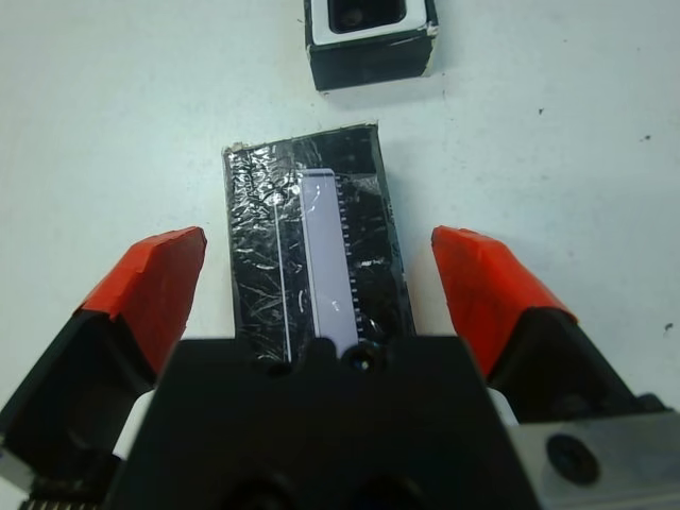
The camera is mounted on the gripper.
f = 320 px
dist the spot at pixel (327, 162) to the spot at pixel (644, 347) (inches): 4.9
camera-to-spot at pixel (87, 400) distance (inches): 2.7
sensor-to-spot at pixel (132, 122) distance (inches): 6.6
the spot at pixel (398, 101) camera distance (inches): 5.5
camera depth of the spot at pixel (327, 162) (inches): 4.4
